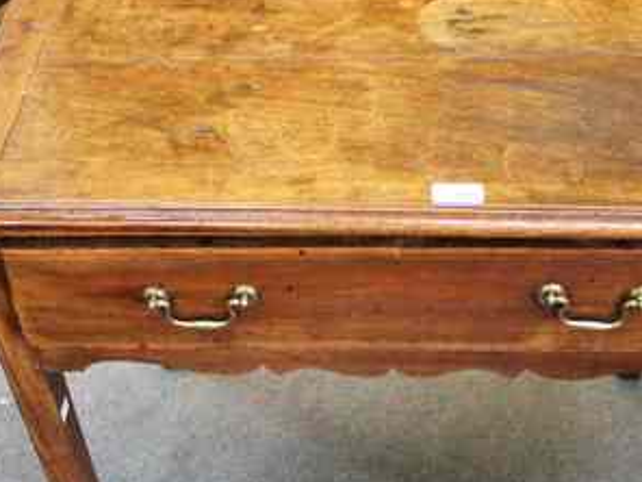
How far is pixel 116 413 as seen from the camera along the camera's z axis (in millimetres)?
1573

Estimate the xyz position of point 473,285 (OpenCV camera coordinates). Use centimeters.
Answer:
(13, 4, 84)

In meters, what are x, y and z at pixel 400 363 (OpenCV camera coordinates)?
(0.07, 0.11, 0.92)

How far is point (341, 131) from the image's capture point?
87 cm

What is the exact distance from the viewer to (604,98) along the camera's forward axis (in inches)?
35.1

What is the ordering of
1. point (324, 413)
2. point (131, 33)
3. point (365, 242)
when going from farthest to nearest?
point (324, 413)
point (131, 33)
point (365, 242)

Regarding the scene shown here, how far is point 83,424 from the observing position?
5.12 ft

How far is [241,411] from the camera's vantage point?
1562 mm

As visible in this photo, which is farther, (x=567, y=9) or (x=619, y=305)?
(x=567, y=9)

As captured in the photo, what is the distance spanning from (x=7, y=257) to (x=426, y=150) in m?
0.36

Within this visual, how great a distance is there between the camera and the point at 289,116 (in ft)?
2.92

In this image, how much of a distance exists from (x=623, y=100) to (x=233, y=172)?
0.35 m

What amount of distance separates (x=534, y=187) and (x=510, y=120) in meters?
0.09

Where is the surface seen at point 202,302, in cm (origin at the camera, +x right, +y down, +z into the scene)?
(-10, 5, 88)

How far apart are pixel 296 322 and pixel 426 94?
0.77ft

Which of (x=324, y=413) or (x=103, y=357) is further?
(x=324, y=413)

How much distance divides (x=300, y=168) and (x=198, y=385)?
0.85 metres

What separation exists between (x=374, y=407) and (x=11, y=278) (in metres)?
0.80

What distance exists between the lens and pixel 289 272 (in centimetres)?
84

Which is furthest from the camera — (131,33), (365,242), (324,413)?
(324,413)

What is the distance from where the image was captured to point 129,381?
1.62m

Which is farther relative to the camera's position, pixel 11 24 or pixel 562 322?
pixel 11 24

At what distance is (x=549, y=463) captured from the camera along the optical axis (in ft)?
4.78
